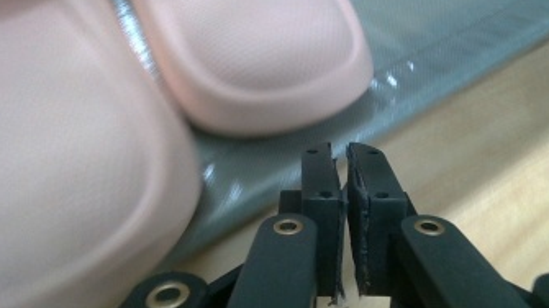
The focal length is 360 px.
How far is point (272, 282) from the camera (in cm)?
5.8
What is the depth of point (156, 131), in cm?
11.1
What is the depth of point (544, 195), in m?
0.151
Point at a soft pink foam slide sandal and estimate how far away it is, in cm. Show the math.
Location: (259, 43)
Opposite edges: (154, 58), (371, 58)
Size in pixels = 371 - 154 = 217 px
Real size ≈ 8.7 cm
Distance from the camera = focal length · real size / size in pixels = 360 · 8.7 / 217 = 14.4 cm
